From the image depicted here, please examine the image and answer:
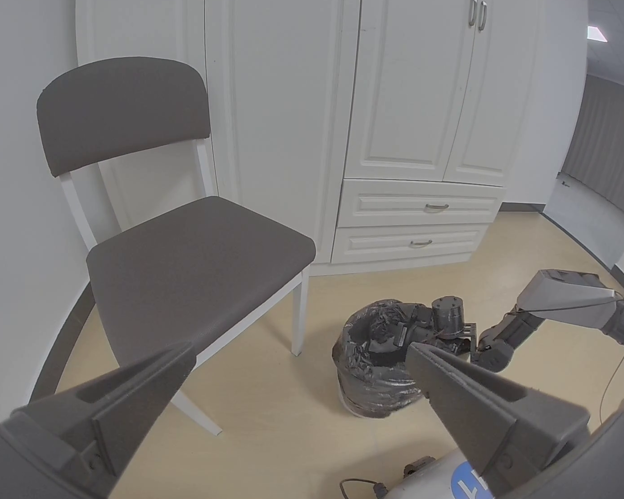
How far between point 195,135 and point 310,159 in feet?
1.10

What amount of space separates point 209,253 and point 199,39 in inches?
21.25

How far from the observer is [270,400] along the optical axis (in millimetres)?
591

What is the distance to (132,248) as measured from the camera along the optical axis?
394 millimetres

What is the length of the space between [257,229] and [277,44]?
0.47 meters

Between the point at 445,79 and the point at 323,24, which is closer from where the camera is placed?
the point at 323,24

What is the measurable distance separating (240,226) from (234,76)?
397mm

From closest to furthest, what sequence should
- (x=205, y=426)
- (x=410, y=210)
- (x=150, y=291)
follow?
(x=150, y=291) < (x=205, y=426) < (x=410, y=210)

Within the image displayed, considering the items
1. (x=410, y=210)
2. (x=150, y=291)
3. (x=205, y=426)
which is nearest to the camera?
(x=150, y=291)

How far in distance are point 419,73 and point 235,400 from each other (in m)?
1.09

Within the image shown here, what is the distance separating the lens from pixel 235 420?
0.53m

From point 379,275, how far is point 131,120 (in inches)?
40.74

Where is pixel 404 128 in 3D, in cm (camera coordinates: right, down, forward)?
(29.8, -37.6, 65.2)

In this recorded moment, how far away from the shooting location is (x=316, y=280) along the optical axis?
989 millimetres

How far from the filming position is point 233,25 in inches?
15.85

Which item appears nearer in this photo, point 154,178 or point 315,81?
point 315,81

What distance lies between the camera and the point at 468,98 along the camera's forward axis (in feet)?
1.99

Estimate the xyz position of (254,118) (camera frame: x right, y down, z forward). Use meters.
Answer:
(-0.156, -0.358, 0.567)

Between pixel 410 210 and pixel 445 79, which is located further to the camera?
pixel 410 210

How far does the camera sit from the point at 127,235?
0.42m

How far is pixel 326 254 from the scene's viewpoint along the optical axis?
3.021 feet

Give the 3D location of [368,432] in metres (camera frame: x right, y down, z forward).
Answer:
(0.158, 0.498, 0.536)

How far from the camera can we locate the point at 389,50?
496mm
